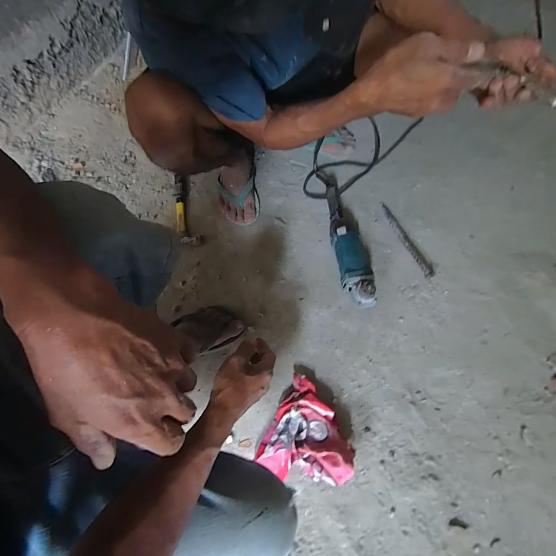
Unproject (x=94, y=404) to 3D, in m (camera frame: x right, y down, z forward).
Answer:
(-0.108, 0.075, 0.182)

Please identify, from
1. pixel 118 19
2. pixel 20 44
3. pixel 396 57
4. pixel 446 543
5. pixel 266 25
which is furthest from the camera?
pixel 118 19

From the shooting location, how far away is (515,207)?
0.808 m

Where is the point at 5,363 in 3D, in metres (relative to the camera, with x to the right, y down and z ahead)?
(-0.308, 0.097, 0.350)

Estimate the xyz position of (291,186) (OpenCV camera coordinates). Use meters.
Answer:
(0.038, -0.252, 0.856)

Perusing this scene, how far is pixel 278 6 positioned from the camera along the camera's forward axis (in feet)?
0.888

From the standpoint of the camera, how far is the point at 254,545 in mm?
333

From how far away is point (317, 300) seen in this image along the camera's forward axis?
0.729m

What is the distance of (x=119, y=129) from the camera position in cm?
93.7

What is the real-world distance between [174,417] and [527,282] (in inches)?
33.08

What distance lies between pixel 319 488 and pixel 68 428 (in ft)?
1.902

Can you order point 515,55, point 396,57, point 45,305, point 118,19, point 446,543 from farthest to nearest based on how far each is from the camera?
point 118,19, point 446,543, point 515,55, point 396,57, point 45,305

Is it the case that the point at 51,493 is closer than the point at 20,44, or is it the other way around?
the point at 51,493

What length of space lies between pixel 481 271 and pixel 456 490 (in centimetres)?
47.6

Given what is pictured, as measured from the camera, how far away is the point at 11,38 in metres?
0.764

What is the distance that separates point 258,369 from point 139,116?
0.382 meters

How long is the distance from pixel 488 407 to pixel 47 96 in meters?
1.384

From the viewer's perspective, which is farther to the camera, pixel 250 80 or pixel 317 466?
pixel 317 466

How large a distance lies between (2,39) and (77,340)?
100.7 centimetres

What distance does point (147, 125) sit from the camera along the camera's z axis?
428 millimetres

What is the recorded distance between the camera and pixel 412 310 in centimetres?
72.1

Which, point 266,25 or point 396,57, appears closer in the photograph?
point 266,25

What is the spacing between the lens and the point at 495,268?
749 millimetres
